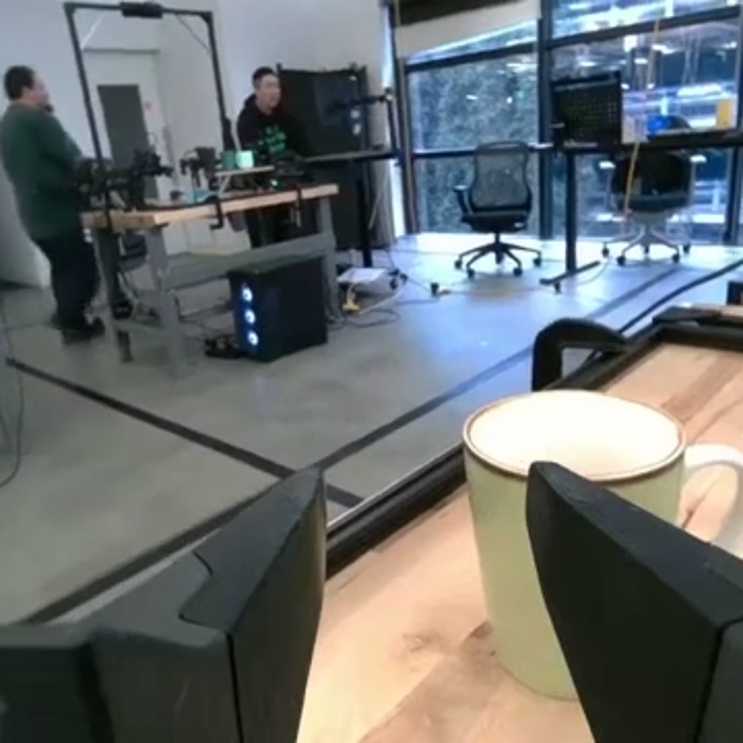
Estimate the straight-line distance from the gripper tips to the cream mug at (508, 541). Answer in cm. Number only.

19

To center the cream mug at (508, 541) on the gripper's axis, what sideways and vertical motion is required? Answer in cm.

right 5 and down 11

